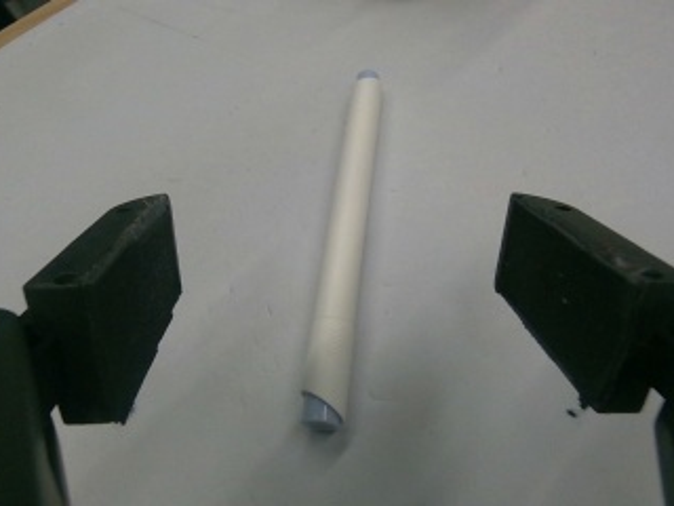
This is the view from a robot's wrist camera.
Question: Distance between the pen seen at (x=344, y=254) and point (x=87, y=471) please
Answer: Looks like 102 mm.

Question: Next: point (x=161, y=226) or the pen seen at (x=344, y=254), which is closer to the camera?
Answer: Looks like point (x=161, y=226).

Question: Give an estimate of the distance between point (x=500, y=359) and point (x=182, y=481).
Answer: It comes to 95 mm.

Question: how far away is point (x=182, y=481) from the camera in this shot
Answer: Looks like 125 mm.

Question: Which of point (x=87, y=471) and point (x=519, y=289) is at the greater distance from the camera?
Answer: Point (x=87, y=471) is further.

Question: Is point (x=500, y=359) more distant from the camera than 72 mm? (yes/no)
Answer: Yes

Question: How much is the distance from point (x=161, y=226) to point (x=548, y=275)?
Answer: Somewhere around 81 mm.

